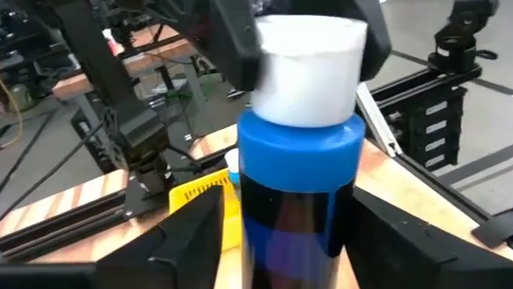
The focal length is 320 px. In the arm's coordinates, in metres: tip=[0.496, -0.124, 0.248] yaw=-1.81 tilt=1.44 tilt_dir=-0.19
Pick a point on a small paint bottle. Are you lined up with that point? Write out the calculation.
Small paint bottle: pixel (298, 191)
Spot straight below the gripper: (285, 200)
Error right in the picture ≈ 0.007 m
Error up in the picture ≈ -0.025 m (measured parallel to the ground, though from here the point appears above the landing spot)
Picture right, in the arm's axes = (cos(yaw), sin(yaw)) = (cos(-1.81), sin(-1.81)) = (-0.237, -0.972)
Picture up, in the arm's axes = (-sin(yaw), cos(yaw)) = (0.972, -0.237)
Move = error right * picture right + error up * picture up = 0.007 * (-0.237, -0.972) + (-0.025) * (0.972, -0.237) = (-0.026, -0.001) m
Target = tip + move = (0.496, -0.124) + (-0.026, -0.001) = (0.470, -0.125) m
Distance to move = sqrt((-0.026)^2 + (-0.001)^2) = 0.026 m
Lined up (within 0.02 m)? 0.026 >= 0.02, so no
